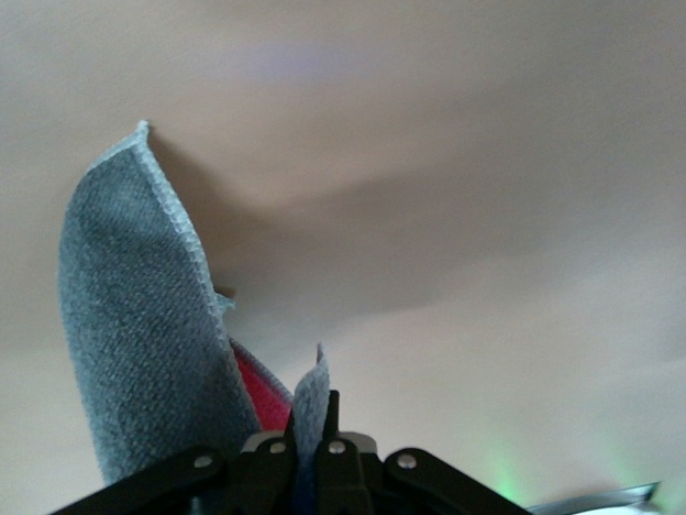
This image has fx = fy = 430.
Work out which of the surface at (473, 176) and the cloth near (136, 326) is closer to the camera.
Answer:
The cloth near (136, 326).
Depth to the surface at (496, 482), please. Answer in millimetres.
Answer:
About 415 mm.
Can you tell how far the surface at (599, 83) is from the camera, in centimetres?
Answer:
About 16.4 cm.
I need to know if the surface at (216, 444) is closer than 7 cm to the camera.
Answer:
No.
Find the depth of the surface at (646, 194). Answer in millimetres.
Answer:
About 203 mm.
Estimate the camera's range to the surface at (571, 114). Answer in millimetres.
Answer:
About 172 mm.
